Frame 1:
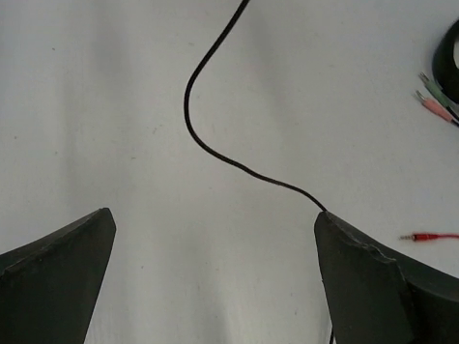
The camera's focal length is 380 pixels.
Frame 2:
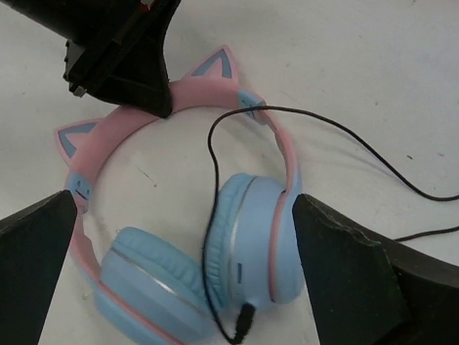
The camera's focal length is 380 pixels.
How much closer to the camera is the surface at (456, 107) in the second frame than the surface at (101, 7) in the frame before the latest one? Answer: 9.4 cm
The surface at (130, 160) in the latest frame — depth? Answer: 33.0 cm
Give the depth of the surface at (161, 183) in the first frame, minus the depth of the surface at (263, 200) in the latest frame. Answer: 9.8 cm
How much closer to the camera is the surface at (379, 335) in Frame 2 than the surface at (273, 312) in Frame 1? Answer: 20.5 cm
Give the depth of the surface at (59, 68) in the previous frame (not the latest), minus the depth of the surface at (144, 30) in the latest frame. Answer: 10.9 cm
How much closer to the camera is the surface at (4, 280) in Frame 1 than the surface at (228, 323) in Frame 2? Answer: 18.9 cm
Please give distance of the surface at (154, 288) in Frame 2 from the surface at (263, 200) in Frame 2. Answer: 7.9 cm
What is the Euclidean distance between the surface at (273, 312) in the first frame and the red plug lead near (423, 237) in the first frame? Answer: 15.2 cm
